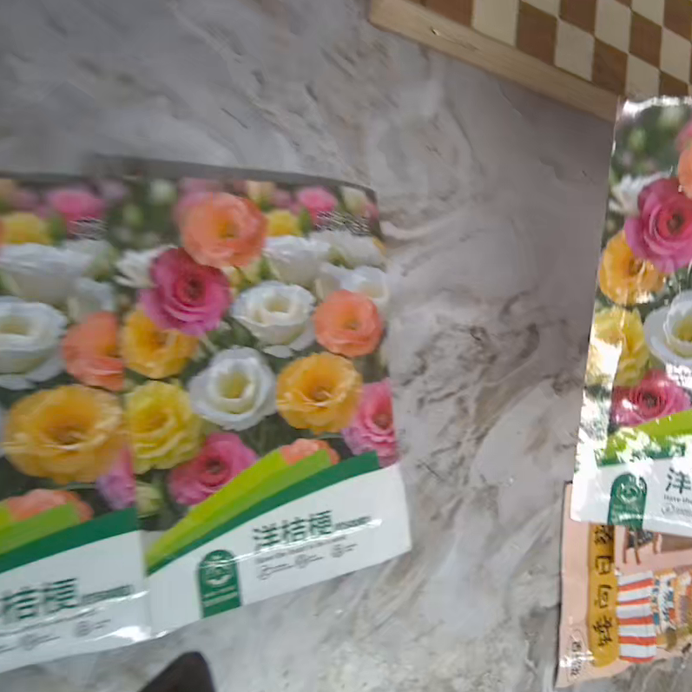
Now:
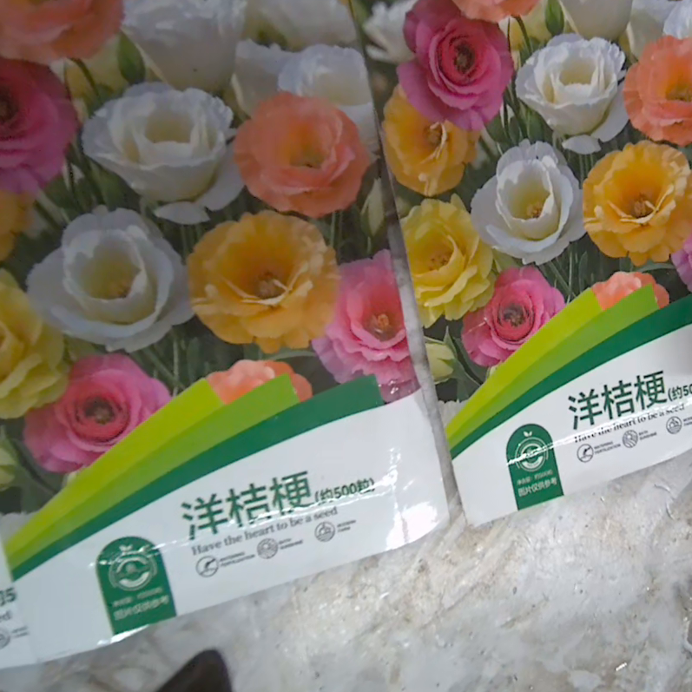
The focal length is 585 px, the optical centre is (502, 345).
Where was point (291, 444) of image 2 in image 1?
[296, 503]
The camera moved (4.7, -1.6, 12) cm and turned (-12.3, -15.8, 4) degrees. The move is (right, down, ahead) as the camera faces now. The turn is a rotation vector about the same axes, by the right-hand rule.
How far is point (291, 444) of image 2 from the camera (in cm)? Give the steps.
Match in image 1: (296, 503)
Lens distortion: small, but non-square pixels can throw off triangulation
Depth ≈ 16.7 cm
